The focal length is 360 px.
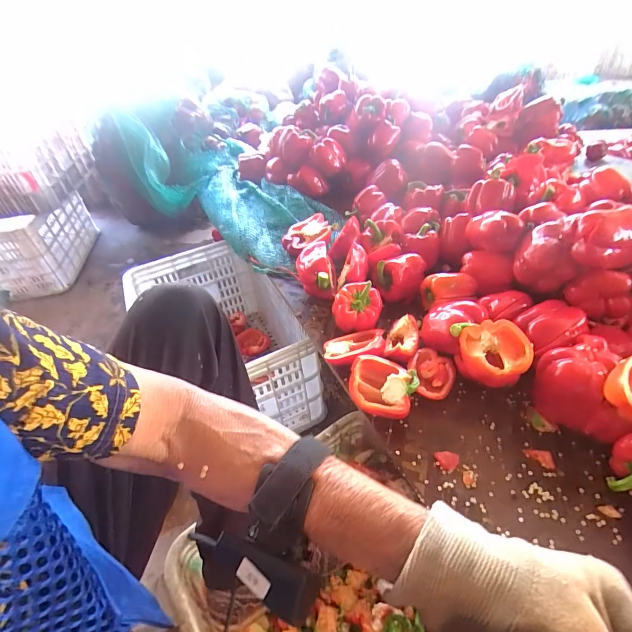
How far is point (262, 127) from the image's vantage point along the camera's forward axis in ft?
5.68

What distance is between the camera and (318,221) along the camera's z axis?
2.638ft

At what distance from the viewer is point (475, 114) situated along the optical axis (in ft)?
3.94

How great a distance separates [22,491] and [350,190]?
1.07m

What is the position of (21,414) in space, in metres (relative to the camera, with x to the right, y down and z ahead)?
(-0.146, 0.049, 0.181)

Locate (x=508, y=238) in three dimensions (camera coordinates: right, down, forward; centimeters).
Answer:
(33.2, -13.4, 63.0)

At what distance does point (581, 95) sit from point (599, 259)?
1959 mm

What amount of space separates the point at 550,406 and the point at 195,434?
1.461 feet

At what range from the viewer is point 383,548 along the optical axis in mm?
208

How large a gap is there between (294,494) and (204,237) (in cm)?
150.6

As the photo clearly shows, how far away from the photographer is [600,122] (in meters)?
1.81

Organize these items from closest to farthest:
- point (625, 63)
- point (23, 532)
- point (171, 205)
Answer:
point (23, 532) < point (171, 205) < point (625, 63)

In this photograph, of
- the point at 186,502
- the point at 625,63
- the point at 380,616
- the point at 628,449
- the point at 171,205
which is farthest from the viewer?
the point at 625,63

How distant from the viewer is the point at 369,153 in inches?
41.72

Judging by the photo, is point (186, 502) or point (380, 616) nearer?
point (380, 616)

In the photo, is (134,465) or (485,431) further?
(485,431)

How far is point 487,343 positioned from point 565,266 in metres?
0.20

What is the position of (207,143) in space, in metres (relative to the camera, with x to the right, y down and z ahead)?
(-0.389, -0.620, 1.309)

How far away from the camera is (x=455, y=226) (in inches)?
28.35

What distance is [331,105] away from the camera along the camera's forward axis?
3.754 ft

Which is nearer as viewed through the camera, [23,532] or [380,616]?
[23,532]

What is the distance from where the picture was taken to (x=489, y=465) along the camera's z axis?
1.480 ft

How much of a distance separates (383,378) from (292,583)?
12.85 inches
